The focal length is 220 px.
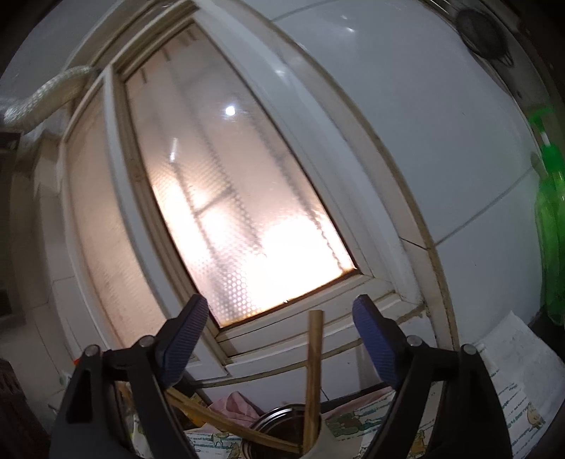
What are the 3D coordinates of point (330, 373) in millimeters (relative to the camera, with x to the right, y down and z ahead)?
(80, 216, 290)

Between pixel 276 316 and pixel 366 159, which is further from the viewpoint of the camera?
pixel 276 316

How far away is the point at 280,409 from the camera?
0.19 metres

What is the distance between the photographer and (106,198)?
427 millimetres

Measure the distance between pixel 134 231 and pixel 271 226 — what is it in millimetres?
272

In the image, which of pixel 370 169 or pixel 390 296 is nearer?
pixel 370 169

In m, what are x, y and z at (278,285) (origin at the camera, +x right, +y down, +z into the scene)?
(-0.004, 0.089, 0.404)

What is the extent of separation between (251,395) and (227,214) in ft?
1.18

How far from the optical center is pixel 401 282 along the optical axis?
26.9cm

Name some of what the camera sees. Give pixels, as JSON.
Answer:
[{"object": "green spray bottle", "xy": [551, 219]}, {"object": "holder", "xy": [282, 427]}]

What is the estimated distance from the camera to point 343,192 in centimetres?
33.1

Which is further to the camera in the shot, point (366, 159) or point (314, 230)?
point (314, 230)

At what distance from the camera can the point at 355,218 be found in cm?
33.1

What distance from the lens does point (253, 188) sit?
1.293 ft

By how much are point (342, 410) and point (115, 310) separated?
61.4 cm

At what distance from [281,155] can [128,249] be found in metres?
0.40

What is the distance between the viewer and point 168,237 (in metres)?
0.44

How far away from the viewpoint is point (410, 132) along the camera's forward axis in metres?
0.16
